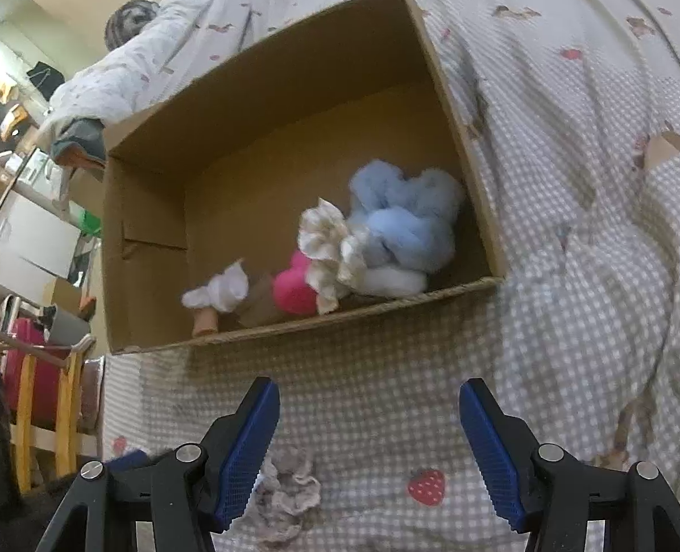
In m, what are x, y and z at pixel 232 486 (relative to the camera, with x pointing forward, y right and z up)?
(0.069, -0.027, -0.049)

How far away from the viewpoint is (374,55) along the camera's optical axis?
220mm

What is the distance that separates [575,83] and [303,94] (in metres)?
0.233

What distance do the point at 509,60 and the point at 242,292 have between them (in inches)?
12.77

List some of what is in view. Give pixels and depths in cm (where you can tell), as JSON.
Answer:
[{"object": "open cardboard box", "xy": [146, 221], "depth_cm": 29.8}, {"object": "cream ruffled scrunchie", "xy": [328, 243], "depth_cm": 18.0}, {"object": "crumpled grey-beige scrunchie", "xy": [286, 493], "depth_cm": 19.1}, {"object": "grey-checked cover", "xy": [573, 255], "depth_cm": 17.5}, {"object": "fluffy light-blue soft toy", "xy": [408, 209]}]

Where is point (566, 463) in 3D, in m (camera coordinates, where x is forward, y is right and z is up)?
(0.059, 0.051, -0.043)

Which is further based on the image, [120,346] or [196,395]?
[196,395]

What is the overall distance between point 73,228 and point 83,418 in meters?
1.795

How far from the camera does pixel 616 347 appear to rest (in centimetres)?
13.7

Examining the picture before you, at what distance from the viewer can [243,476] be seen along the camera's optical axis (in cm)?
7.7

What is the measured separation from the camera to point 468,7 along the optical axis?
347mm

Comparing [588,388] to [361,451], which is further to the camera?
[361,451]

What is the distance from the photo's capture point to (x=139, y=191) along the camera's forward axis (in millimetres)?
292

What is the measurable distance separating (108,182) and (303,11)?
0.625m

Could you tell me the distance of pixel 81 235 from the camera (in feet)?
7.544

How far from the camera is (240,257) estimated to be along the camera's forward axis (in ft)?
1.005

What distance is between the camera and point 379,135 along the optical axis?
0.262 m

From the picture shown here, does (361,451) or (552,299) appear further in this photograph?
(361,451)
